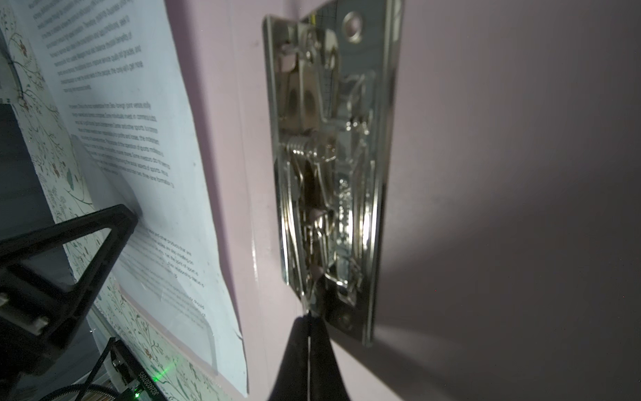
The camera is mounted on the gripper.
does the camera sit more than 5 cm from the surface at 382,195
yes
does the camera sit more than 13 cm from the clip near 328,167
no
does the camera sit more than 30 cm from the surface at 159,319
no
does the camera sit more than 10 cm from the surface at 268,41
no
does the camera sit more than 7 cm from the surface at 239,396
yes
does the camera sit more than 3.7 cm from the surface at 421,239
yes
